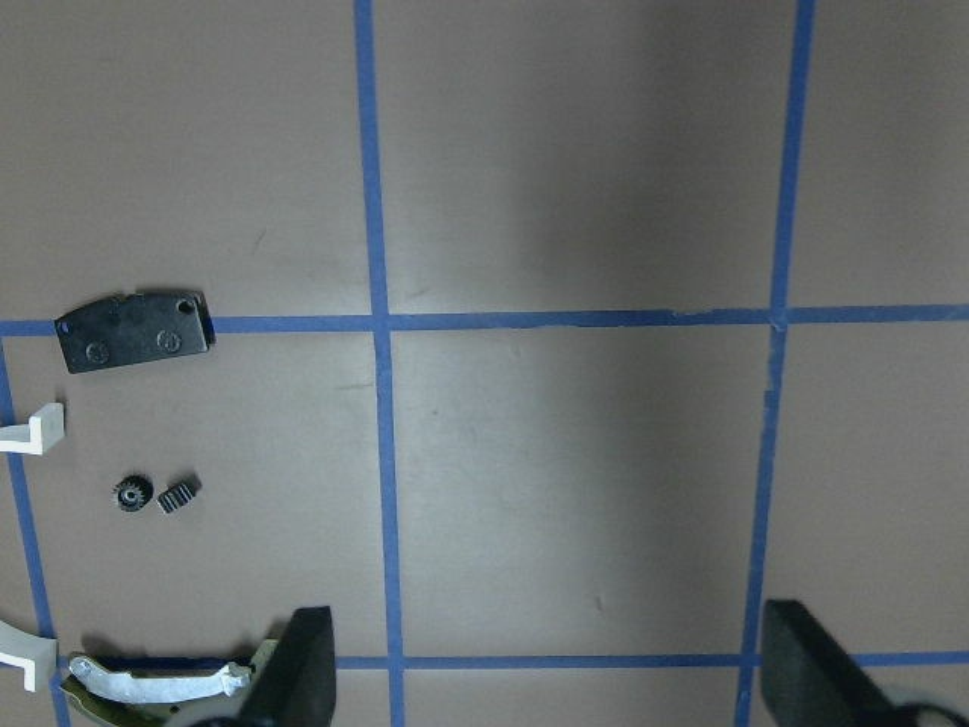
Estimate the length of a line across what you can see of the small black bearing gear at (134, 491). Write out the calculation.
Physical size ~ 2.5 cm
Edges: (119, 507), (147, 479)
Apparent size = sqrt((147 - 119)**2 + (507 - 479)**2) = 40 px
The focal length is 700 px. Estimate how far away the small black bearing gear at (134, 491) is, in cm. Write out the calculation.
Distance from the camera = focal length * physical size / apparent size = 700 * 2.5 / 40 = 43.8 cm
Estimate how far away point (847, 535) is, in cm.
46.1
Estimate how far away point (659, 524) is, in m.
0.460
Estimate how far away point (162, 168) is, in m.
0.411
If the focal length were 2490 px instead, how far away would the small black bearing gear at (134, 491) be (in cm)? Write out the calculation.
Distance from the camera = focal length * physical size / apparent size = 2490 * 2.5 / 40 = 155.6 cm
